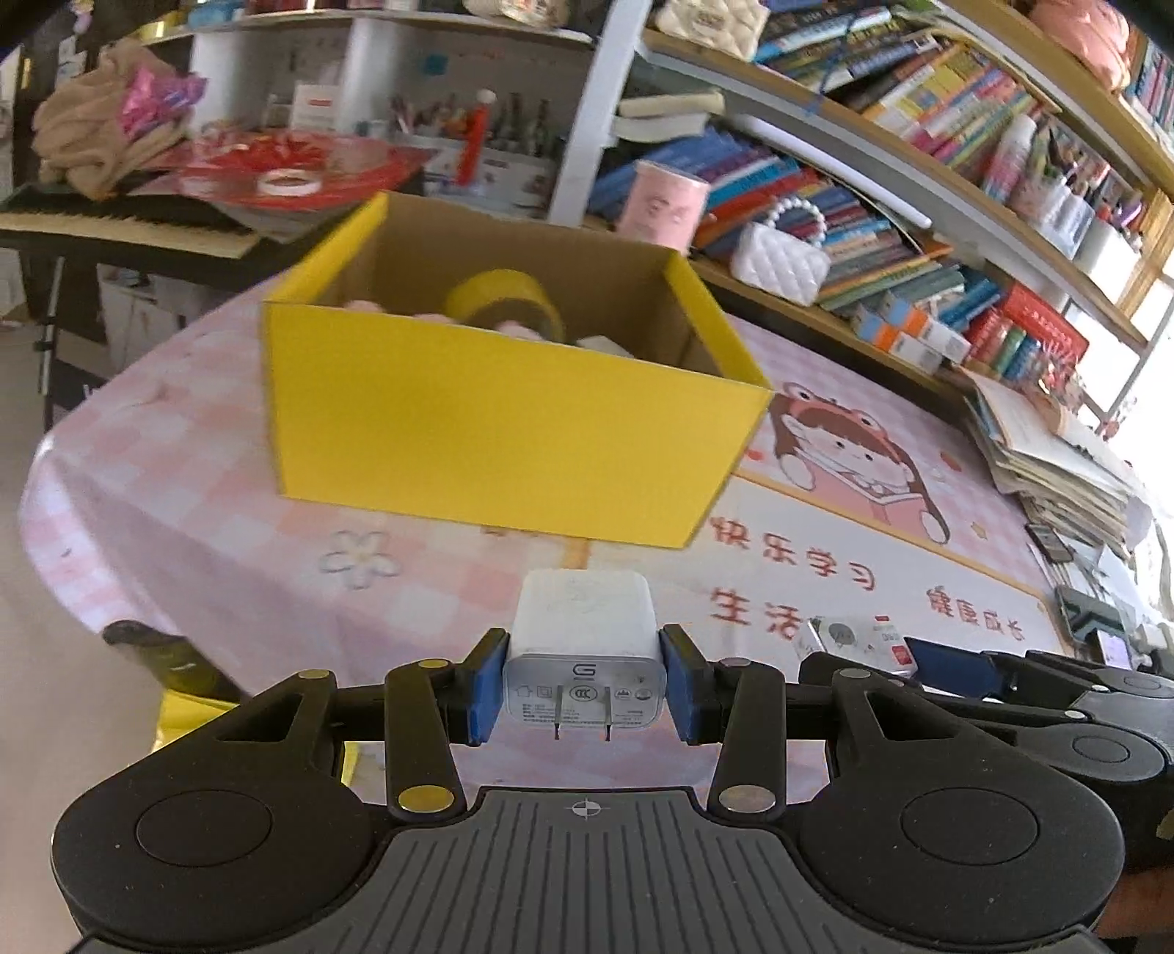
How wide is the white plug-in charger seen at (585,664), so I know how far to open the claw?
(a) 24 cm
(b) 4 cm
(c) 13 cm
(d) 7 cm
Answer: b
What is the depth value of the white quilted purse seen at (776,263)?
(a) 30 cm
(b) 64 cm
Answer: b
